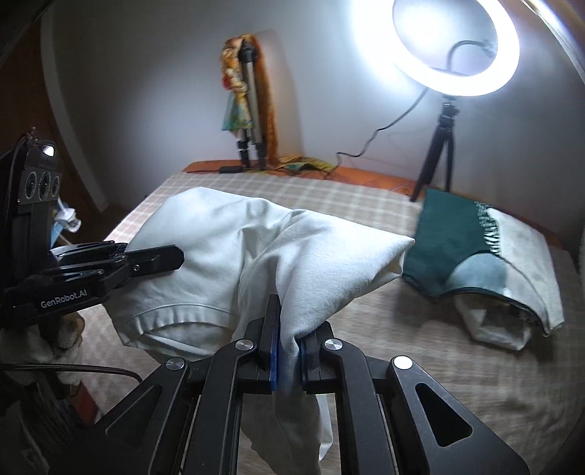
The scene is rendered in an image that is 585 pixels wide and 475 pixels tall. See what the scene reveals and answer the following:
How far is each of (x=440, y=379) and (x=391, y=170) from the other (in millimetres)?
429

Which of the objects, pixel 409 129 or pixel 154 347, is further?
pixel 409 129

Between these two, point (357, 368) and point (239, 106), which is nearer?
point (357, 368)

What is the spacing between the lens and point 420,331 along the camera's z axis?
0.217 metres

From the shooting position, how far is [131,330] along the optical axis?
12.0cm

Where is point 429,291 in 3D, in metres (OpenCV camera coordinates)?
(0.166, 0.058, 0.218)

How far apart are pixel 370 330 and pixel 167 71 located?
0.780 metres

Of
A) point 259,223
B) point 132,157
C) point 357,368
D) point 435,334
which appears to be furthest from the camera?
point 132,157

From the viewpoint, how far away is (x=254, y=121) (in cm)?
44.0

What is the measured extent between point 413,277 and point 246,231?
0.195 m

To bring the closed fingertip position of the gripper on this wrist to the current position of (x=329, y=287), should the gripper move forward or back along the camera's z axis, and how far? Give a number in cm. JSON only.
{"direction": "back", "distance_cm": 3.1}

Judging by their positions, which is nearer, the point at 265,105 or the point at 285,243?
the point at 285,243

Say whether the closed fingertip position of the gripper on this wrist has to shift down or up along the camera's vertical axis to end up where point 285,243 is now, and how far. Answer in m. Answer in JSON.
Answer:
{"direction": "up", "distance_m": 0.036}

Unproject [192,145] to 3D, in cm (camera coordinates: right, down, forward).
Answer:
(-30.8, -31.2, 62.6)

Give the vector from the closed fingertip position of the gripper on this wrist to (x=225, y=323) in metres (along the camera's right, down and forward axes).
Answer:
(-0.041, 0.016, 0.004)

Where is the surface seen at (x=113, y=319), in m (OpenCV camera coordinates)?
(-0.131, 0.058, 0.123)

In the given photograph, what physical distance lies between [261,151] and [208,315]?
0.443 m

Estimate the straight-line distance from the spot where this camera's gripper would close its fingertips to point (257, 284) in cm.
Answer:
2.3

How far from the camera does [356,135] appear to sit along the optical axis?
0.427 meters

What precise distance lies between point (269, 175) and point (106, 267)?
17.25 inches

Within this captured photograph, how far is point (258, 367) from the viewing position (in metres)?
0.068

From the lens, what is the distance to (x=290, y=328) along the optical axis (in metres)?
0.084

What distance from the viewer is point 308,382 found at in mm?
63

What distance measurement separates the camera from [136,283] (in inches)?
5.28

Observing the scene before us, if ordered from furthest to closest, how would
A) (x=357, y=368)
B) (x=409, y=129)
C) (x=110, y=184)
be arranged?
1. (x=110, y=184)
2. (x=409, y=129)
3. (x=357, y=368)

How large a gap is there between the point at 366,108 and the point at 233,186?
1.117ft

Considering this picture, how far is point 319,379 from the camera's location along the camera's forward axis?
0.063 meters
